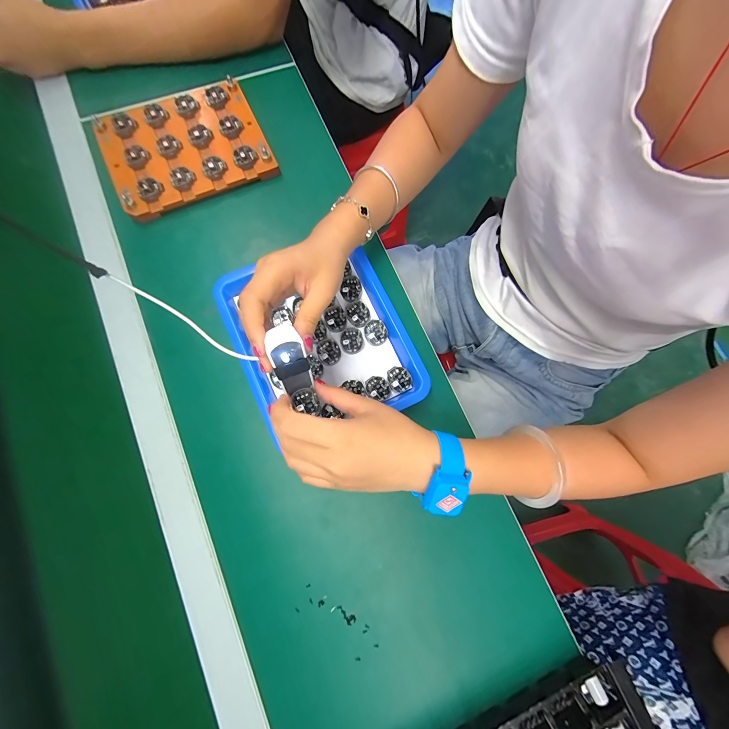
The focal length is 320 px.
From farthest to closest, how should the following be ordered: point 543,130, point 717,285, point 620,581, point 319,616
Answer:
1. point 620,581
2. point 319,616
3. point 543,130
4. point 717,285

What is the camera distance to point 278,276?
238 millimetres

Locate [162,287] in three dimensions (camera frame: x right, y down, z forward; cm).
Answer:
(-23.6, -9.0, 37.0)

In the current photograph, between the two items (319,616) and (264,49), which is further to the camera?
(264,49)

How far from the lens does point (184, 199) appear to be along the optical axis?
1.255 ft

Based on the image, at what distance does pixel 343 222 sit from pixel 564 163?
0.582 feet

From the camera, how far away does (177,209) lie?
1.270ft

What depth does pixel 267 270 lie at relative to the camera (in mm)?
235

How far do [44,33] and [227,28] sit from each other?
0.670 feet

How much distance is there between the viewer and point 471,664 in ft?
1.04

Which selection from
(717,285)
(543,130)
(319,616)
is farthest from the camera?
(319,616)

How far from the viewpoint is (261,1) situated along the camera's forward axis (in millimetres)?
391

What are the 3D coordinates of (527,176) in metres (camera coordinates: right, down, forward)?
(0.133, -0.153, 0.257)

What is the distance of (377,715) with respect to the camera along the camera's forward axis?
294 mm

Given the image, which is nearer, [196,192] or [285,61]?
[196,192]

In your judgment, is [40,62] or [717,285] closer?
[717,285]

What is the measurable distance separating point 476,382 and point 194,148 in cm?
48.3

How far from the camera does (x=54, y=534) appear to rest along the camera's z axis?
98.7cm

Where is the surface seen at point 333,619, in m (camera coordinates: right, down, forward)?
(-0.031, 0.249, 0.309)

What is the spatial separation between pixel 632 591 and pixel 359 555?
516 millimetres

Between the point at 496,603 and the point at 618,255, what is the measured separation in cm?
35.1

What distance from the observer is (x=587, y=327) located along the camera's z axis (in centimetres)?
34.4

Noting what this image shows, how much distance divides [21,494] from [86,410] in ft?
0.94
